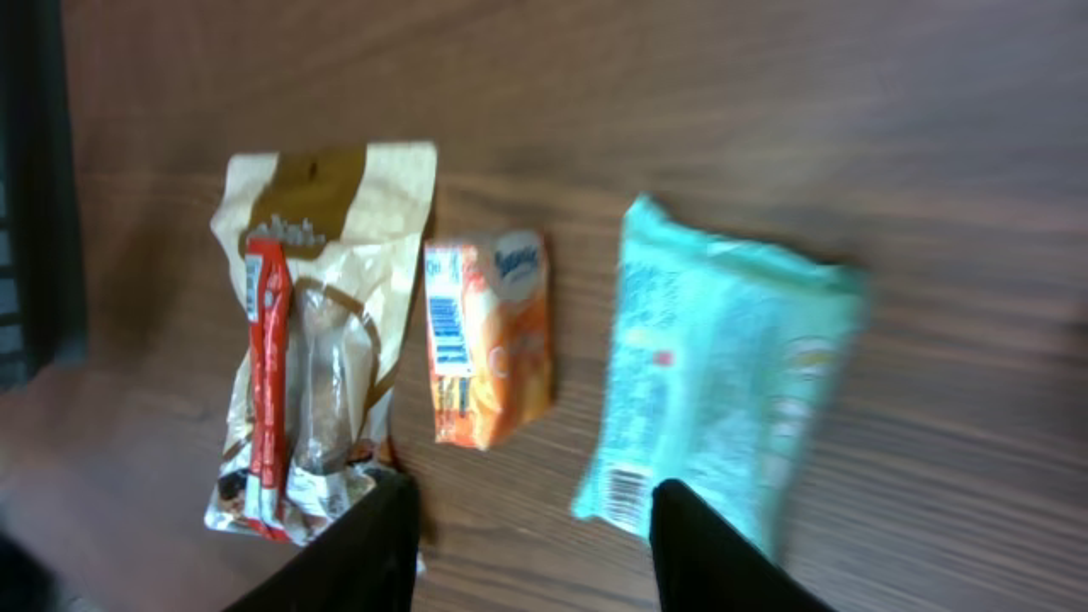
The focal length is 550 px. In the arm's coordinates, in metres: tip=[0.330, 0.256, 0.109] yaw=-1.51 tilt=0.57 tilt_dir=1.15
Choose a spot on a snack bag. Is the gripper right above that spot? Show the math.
Snack bag: at (488, 334)
Going straight down, the gripper lands at: (690, 366)
Error right in the image ≈ -0.064 m
Error up in the image ≈ 0.007 m
Image right, in the arm's axes = (cos(yaw), sin(yaw)) = (cos(-1.51), sin(-1.51)) = (0.061, -0.998)
Image up, in the arm's axes = (-sin(yaw), cos(yaw)) = (0.998, 0.061)
Move = error right × image right + error up × image up = -0.064 × (0.061, -0.998) + 0.007 × (0.998, 0.061) = (0.003, 0.064) m
Goal = tip + move = (0.330, 0.256) + (0.003, 0.064) = (0.333, 0.320) m
Length of the move = √(0.003² + 0.064²) = 0.064 m
Lined up (within 0.02 m)? 0.064 ≥ 0.02, so no
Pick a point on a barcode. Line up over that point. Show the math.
Barcode: at (624, 481)
Going straight down, the gripper lands at: (690, 366)
Error right in the image ≈ -0.022 m
Error up in the image ≈ -0.049 m
Image right, in the arm's axes = (cos(yaw), sin(yaw)) = (cos(-1.51), sin(-1.51)) = (0.061, -0.998)
Image up, in the arm's axes = (-sin(yaw), cos(yaw)) = (0.998, 0.061)
Move = error right × image right + error up × image up = -0.022 × (0.061, -0.998) + (-0.049) × (0.998, 0.061) = (-0.050, 0.019) m
Goal = tip + move = (0.330, 0.256) + (-0.050, 0.019) = (0.280, 0.275) m
Length of the move = √((-0.050)² + 0.019²) = 0.053 m
Lined up already (within 0.02 m)? 0.053 ≥ 0.02, so no
